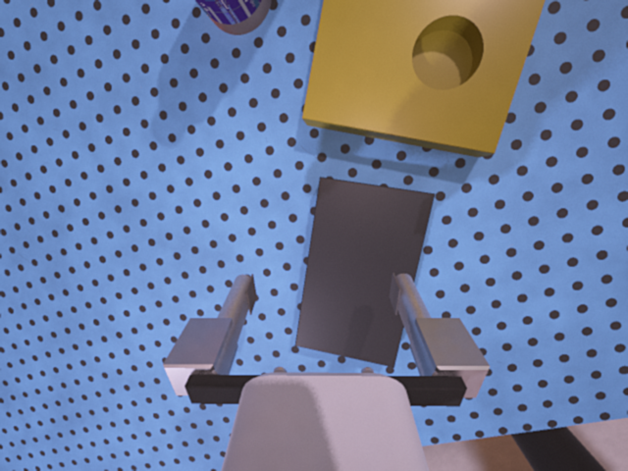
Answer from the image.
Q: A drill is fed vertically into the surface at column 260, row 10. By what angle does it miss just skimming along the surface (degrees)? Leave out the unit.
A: 0
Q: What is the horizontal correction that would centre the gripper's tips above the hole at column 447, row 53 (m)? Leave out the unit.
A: 0.172
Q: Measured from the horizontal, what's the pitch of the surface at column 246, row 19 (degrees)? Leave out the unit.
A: 89
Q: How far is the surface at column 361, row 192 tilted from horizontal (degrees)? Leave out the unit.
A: 0
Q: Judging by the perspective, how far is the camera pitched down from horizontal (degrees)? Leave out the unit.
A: 77
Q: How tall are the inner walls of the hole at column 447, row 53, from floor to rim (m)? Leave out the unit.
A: 0.017
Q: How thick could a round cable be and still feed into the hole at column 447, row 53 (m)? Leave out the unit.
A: 0.046
